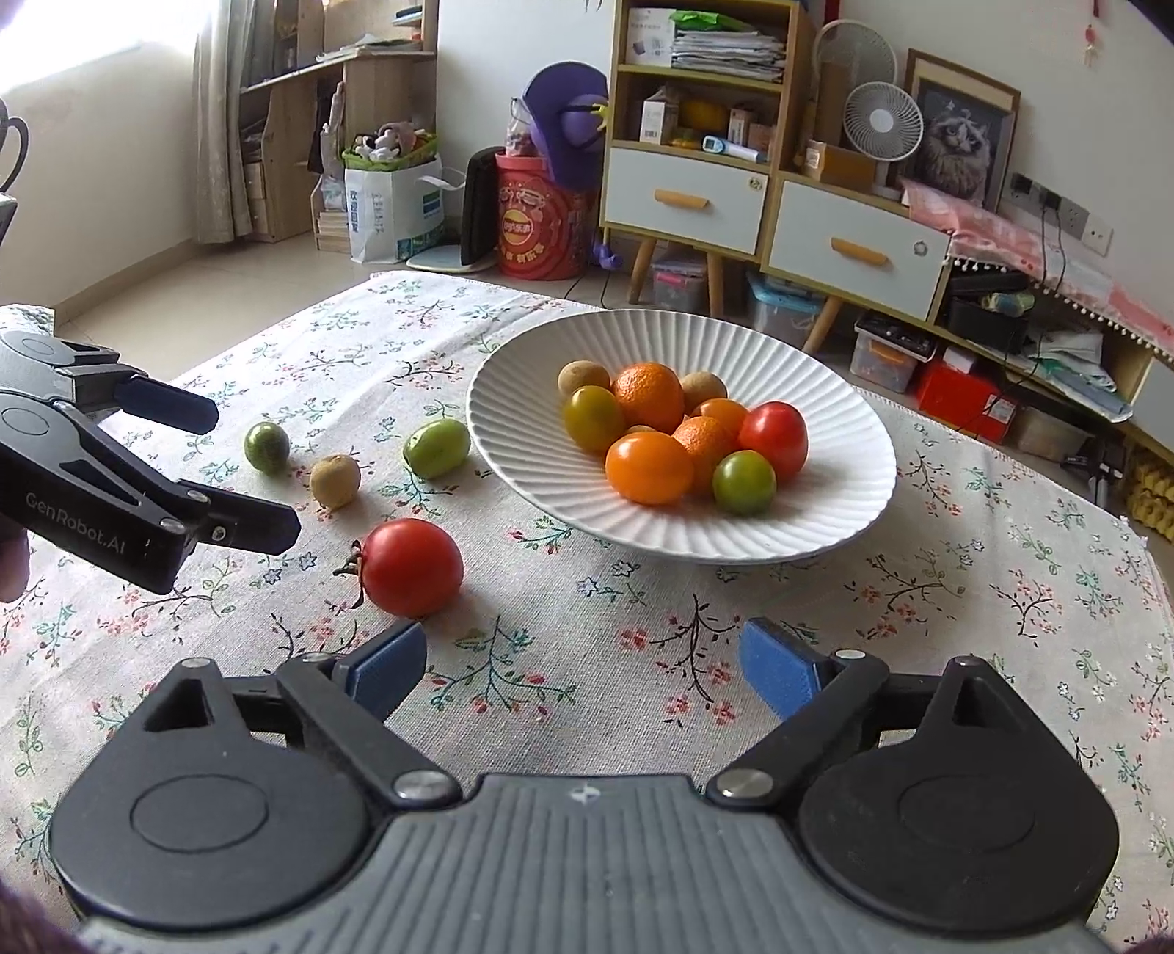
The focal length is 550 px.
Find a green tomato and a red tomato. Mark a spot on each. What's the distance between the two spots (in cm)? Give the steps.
Green tomato: at (743, 478), depth ≈ 21.8 cm
Red tomato: at (772, 428), depth ≈ 23.1 cm
Offset across the image ≈ 2.9 cm
Depth offset = 23.1 - 21.8 = 1.3 cm
Total distance = √(offset across the image² + depth offset²) = √(2.9² + 1.3²) = 3.2 cm
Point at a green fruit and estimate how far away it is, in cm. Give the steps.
Location: (438, 448)
Edge pixels: (425, 424), (448, 470)
Apparent span = √((448 - 425)² + (470 - 424)²) = 51 px
Actual span ≈ 2.5 cm
Depth = focal length × actual span / apparent span = 550 × 2.5 / 51 = 27.0 cm
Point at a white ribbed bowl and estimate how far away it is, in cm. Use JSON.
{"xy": [841, 492], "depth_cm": 22.6}
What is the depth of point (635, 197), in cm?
107.0
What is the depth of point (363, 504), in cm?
25.1
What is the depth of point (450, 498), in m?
0.259
